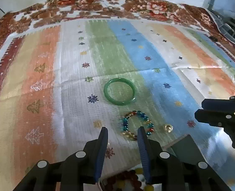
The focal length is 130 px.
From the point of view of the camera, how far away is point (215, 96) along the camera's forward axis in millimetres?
316

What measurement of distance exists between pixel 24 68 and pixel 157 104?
0.400 m

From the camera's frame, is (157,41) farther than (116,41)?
Yes

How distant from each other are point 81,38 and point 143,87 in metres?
0.304

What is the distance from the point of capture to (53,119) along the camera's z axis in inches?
9.11

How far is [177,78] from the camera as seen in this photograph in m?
0.346

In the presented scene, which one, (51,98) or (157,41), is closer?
(51,98)

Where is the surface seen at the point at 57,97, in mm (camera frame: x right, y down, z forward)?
(-135, 3, 267)

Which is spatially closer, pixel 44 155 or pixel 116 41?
pixel 44 155

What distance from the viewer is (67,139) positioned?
210 mm

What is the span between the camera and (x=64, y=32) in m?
0.467

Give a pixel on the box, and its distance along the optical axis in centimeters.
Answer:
[189,146], 15.2 centimeters

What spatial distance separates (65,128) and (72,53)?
0.818 ft

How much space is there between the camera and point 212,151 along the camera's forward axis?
0.200m

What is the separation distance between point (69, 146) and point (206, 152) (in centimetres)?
27.0

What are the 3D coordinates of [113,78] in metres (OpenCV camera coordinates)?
(-0.011, -0.042, 0.319)

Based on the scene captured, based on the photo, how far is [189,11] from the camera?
86.8 cm

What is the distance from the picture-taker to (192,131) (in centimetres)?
23.9
